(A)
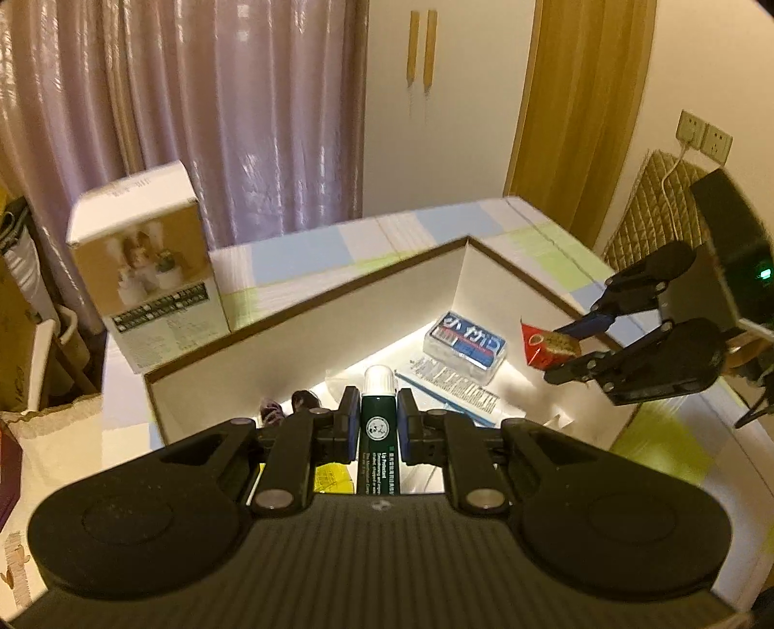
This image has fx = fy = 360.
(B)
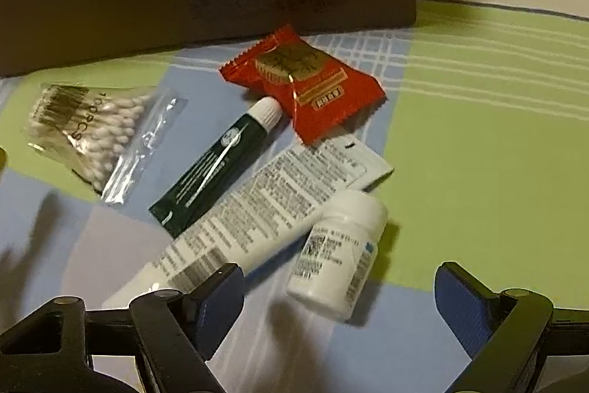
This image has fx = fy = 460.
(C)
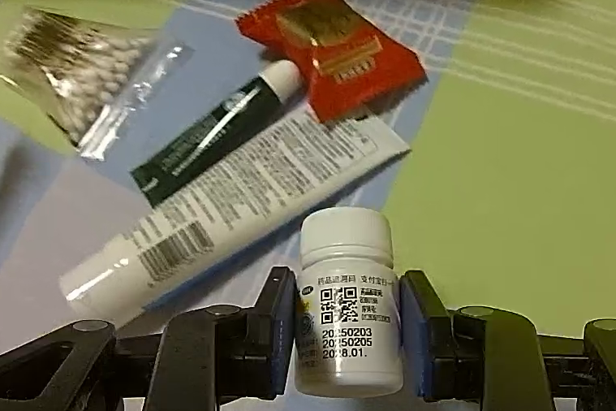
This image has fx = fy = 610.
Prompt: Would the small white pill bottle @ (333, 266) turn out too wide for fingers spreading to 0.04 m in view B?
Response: nope

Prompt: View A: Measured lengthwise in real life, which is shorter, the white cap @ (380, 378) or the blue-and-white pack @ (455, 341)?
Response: the white cap

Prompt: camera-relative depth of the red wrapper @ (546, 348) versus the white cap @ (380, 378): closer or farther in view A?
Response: farther

